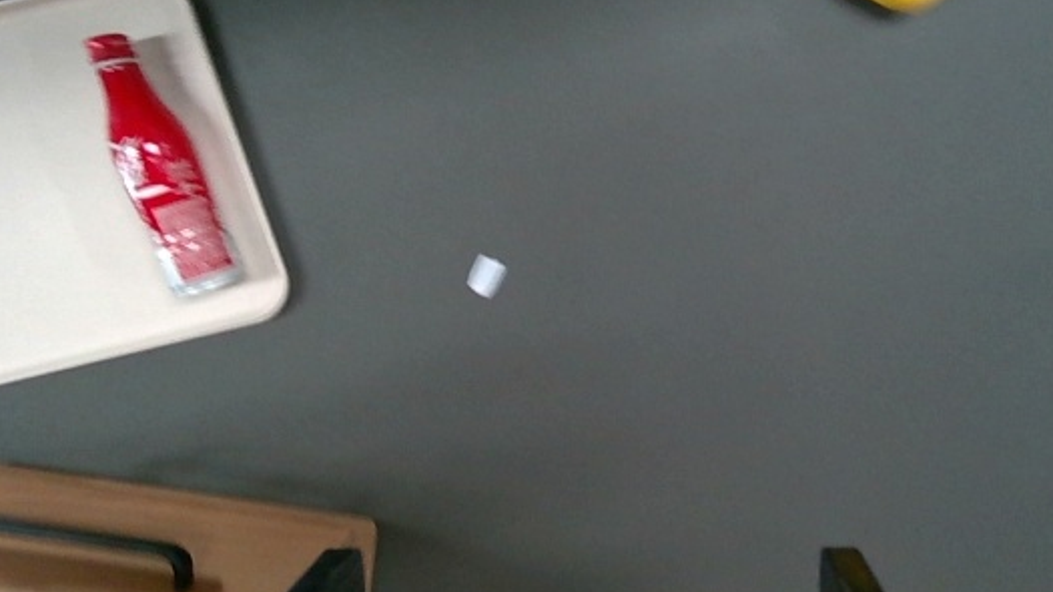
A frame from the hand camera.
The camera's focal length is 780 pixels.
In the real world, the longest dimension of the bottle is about 19.3 cm.
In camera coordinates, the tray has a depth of 60.0 cm.
